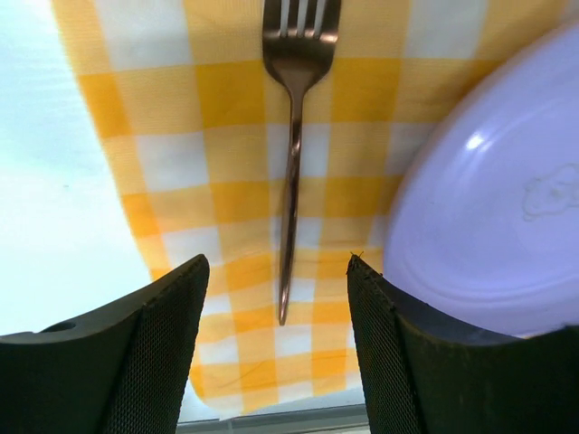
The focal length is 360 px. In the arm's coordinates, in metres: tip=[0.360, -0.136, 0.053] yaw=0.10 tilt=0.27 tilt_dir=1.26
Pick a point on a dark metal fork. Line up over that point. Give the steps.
Dark metal fork: at (298, 54)
Going straight down, the gripper lands at: (271, 219)
Offset right in the picture ≈ 0.012 m
Offset up in the picture ≈ 0.074 m
Picture right, in the arm's axes = (cos(yaw), sin(yaw)) = (cos(0.10), sin(0.10)) = (0.995, 0.100)
Picture up, in the arm's axes = (-sin(yaw), cos(yaw)) = (-0.100, 0.995)
Move = offset right × picture right + offset up × picture up = 0.012 × (0.995, 0.100) + 0.074 × (-0.100, 0.995) = (0.005, 0.075) m
Target = tip + move = (0.360, -0.136) + (0.005, 0.075) = (0.365, -0.061) m
Length of the move = √(0.005² + 0.075²) = 0.075 m
Lined up before the move (within 0.02 m)? 0.075 ≥ 0.02, so no
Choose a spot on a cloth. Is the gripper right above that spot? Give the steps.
Cloth: at (190, 112)
Going straight down, the gripper lands at: (271, 219)
Offset right in the picture ≈ -0.030 m
Offset up in the picture ≈ 0.054 m
Picture right, in the arm's axes = (cos(yaw), sin(yaw)) = (cos(0.10), sin(0.10)) = (0.995, 0.100)
Picture up, in the arm's axes = (-sin(yaw), cos(yaw)) = (-0.100, 0.995)
Move = offset right × picture right + offset up × picture up = -0.030 × (0.995, 0.100) + 0.054 × (-0.100, 0.995) = (-0.035, 0.051) m
Target = tip + move = (0.360, -0.136) + (-0.035, 0.051) = (0.325, -0.085) m
Length of the move = √((-0.035)² + 0.051²) = 0.062 m
Lined up (within 0.02 m)? 0.062 ≥ 0.02, so no
